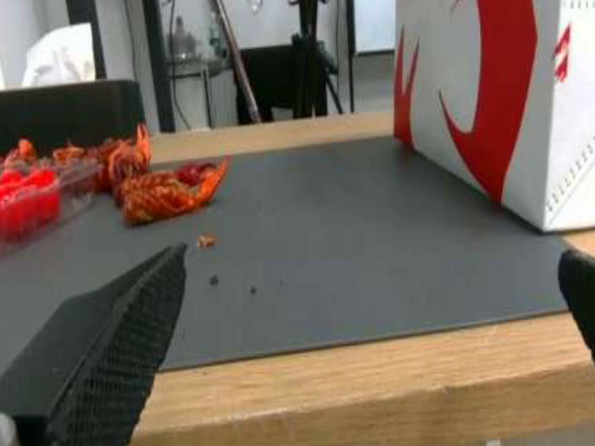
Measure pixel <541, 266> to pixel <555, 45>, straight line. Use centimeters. ~9.0 centimeters
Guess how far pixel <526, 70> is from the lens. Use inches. ~10.1 inches
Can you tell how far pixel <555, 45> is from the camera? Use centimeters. ~23.3 centimeters
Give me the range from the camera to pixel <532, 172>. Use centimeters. ~25.9 centimeters
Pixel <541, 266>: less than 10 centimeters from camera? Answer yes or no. no
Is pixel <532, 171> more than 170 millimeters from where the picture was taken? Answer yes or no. yes
